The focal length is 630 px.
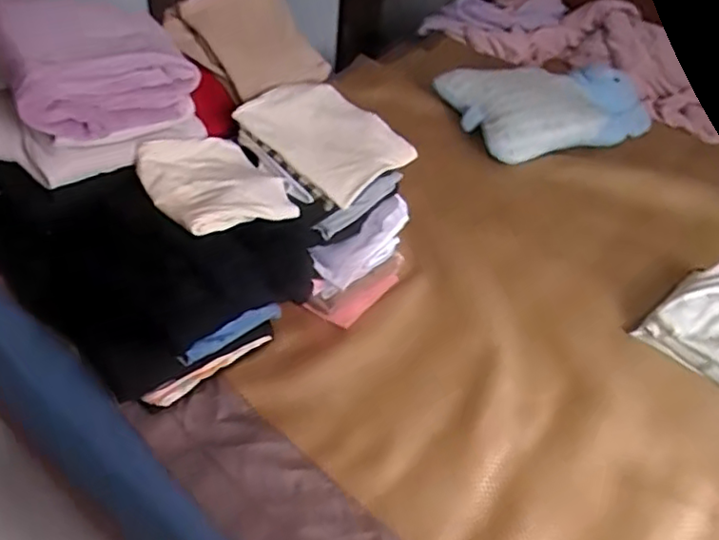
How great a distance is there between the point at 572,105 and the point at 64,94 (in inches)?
44.64

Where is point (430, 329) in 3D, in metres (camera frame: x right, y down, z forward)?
(0.116, 0.097, 1.022)

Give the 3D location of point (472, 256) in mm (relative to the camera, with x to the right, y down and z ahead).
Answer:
(210, -26, 1164)

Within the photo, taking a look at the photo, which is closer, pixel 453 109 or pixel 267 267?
pixel 267 267

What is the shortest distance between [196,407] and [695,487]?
69.8 centimetres

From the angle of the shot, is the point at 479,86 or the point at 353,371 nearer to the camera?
the point at 353,371

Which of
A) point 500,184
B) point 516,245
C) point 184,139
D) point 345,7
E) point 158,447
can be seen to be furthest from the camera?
point 345,7

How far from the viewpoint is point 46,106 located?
0.764m

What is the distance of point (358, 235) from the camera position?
3.312ft

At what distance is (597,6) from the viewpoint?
1851mm

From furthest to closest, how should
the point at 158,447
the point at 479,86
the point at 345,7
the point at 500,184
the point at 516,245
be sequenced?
the point at 345,7, the point at 479,86, the point at 500,184, the point at 516,245, the point at 158,447

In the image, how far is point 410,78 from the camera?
5.360 feet

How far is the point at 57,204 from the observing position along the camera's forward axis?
875 millimetres

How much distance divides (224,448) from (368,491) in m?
0.200

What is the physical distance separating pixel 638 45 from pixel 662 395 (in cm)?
119.7

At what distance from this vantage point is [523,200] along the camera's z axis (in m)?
1.348

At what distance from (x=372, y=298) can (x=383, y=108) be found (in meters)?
0.609

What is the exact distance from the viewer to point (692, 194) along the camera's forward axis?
4.755 ft

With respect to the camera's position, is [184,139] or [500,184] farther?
[500,184]

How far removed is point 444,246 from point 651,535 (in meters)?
0.567

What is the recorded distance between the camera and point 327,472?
846 millimetres

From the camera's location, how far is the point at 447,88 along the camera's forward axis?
156.7cm

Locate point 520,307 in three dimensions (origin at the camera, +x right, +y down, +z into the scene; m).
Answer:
(0.277, 0.065, 1.075)
